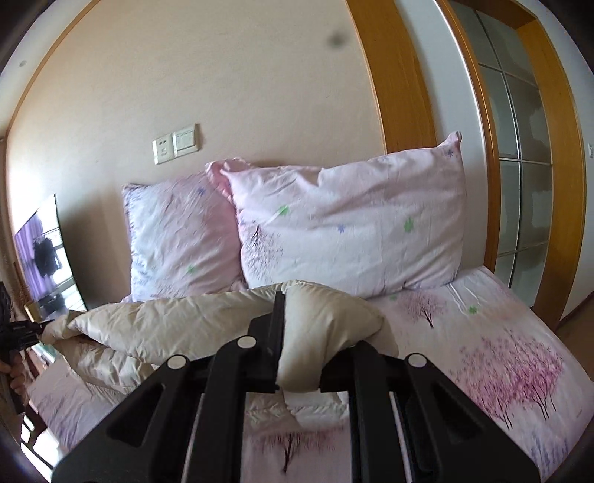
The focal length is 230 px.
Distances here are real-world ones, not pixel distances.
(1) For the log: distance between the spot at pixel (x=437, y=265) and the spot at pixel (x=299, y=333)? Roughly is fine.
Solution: 48 cm
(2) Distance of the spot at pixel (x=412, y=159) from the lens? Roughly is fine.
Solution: 39 cm
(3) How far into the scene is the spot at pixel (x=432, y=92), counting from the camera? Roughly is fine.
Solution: 46 cm
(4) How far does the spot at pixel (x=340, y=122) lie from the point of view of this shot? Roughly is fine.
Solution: 53 cm
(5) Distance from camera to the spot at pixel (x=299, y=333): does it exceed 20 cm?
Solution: no
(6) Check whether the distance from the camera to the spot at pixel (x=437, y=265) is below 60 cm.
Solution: yes
